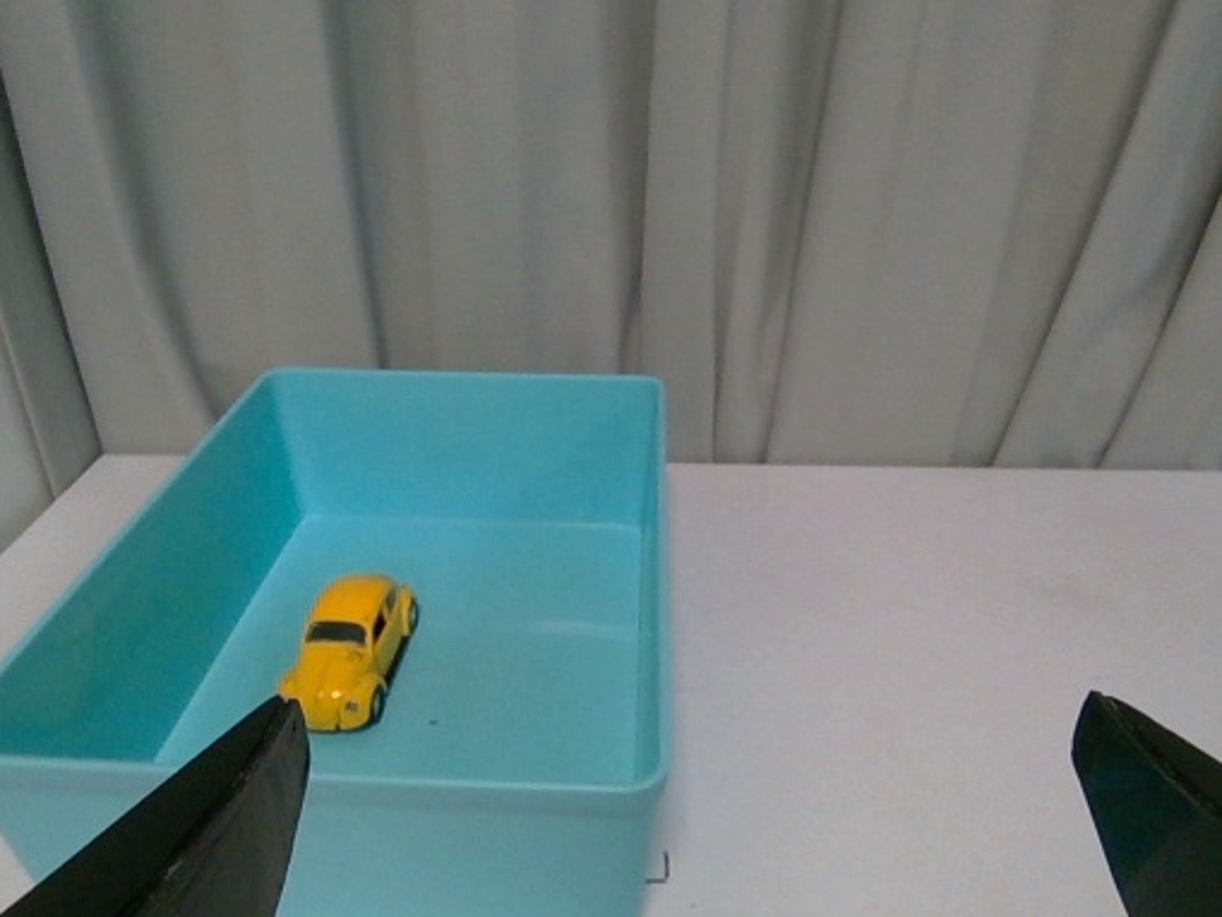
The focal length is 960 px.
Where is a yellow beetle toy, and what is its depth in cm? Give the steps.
Pixel: (354, 651)
Edges: (315, 732), (382, 577)
Size in the image = sqrt((382 - 315)^2 + (732 - 577)^2) = 169 px
Physical size ≈ 8.1 cm
Depth = focal length * physical size / size in the image = 960 * 8.1 / 169 = 46.0 cm
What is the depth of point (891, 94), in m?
0.537
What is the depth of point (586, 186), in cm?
57.5
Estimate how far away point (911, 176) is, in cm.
56.7
